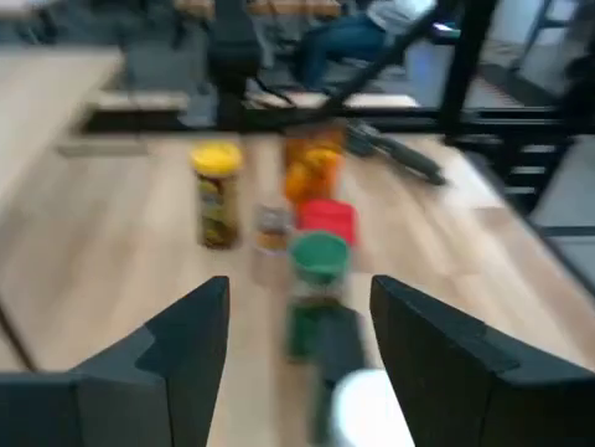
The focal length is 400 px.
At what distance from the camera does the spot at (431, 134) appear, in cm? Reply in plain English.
Looking through the camera, the spot at (431, 134) is about 70.6 centimetres away.
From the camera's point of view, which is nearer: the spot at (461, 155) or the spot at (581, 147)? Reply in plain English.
For the spot at (461, 155) versus the spot at (581, 147), closer to the camera is the spot at (461, 155).
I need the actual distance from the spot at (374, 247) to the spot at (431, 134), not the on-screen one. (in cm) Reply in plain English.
The straight-line distance between the spot at (374, 247) and the spot at (431, 134) is 33.9 centimetres.
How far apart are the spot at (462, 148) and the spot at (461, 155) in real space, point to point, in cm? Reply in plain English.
The straight-line distance between the spot at (462, 148) and the spot at (461, 155) is 3.5 centimetres.
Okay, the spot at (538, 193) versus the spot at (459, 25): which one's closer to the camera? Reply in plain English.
Checking the spot at (538, 193) against the spot at (459, 25), the one with less depth is the spot at (459, 25).
